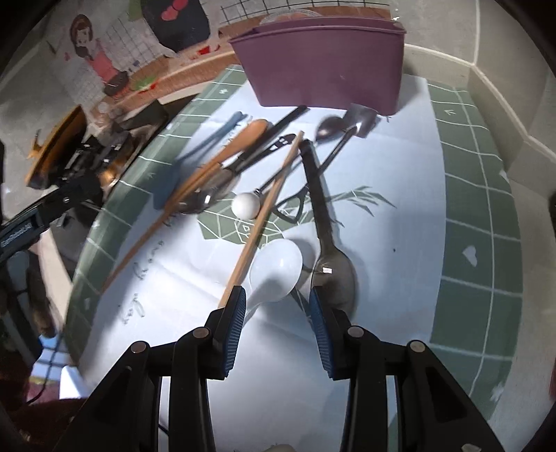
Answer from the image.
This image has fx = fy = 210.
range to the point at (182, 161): 23.6 cm
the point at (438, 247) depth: 12.0 cm
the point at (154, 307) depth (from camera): 16.0 cm
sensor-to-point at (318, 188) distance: 16.5 cm
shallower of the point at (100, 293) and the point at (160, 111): The point at (100, 293)
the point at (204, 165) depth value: 22.0 cm
